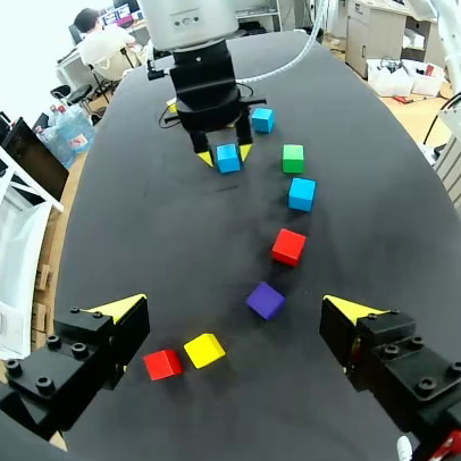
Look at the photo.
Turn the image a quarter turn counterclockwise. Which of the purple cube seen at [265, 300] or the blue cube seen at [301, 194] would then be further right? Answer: The purple cube.
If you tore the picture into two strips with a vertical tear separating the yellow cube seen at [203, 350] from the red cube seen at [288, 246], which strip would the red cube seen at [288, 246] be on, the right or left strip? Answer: Right.
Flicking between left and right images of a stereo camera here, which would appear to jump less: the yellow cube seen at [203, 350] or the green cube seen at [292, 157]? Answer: The green cube.
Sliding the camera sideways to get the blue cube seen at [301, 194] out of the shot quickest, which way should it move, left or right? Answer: Left.
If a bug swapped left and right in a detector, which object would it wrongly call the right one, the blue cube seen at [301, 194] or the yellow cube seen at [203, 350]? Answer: The yellow cube.
